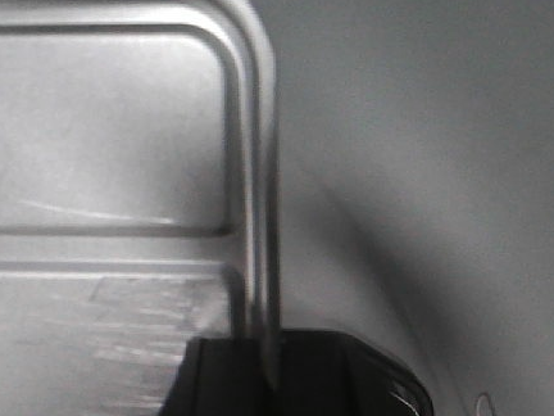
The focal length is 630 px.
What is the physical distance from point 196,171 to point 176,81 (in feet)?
0.06

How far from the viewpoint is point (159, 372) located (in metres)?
0.13

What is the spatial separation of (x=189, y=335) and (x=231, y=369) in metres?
0.04

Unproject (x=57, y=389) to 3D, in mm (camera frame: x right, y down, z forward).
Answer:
(-47, 39, 135)

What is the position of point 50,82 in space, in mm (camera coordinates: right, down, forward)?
(-44, -24, 123)

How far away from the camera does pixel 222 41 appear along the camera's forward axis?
11.8 cm

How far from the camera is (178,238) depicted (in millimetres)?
126

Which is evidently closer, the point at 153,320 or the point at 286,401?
the point at 286,401

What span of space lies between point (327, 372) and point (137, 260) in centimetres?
5.0

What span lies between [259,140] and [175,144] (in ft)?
0.06

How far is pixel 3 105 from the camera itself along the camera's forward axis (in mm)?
125

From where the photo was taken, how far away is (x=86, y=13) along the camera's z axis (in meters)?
0.12

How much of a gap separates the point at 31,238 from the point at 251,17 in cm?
6.3

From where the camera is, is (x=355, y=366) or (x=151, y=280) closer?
(x=355, y=366)

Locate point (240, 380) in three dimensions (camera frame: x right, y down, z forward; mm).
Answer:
(-5, 26, 94)

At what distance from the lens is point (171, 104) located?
0.12 m

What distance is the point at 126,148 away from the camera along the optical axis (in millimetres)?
124

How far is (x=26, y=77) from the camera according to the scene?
123mm

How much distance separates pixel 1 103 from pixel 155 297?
4.9 cm

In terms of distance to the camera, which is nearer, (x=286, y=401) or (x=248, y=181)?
(x=286, y=401)

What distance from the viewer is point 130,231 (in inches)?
4.98
